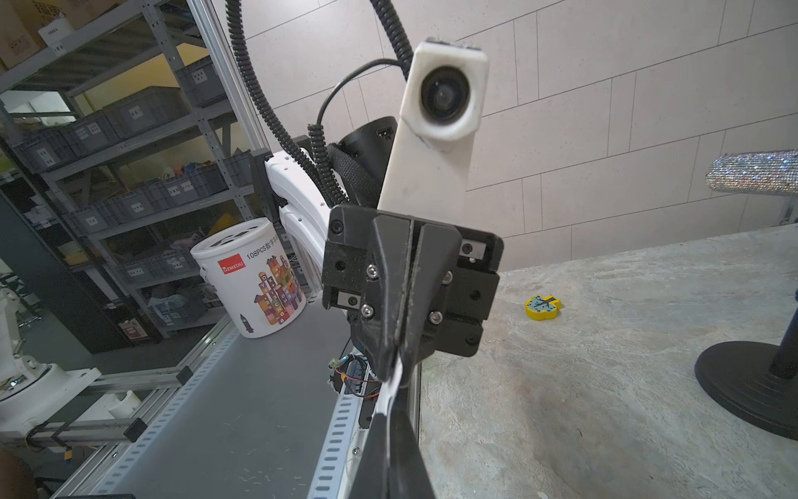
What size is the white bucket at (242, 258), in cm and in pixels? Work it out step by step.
Actual span ≈ 26.3 cm
Edges: (227, 228), (273, 332)
Span in the image = sqrt((273 - 227)^2 + (332 - 228)^2) = 114 px
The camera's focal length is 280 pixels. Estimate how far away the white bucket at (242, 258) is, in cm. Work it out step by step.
Depth = focal length * actual span / span in the image = 280 * 26.3 / 114 = 64.6 cm
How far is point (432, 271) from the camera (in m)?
0.13
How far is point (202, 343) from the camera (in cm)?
72.5
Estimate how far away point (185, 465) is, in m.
0.43
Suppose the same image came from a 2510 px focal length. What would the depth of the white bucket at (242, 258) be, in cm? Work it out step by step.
Depth = focal length * actual span / span in the image = 2510 * 26.3 / 114 = 579.1 cm
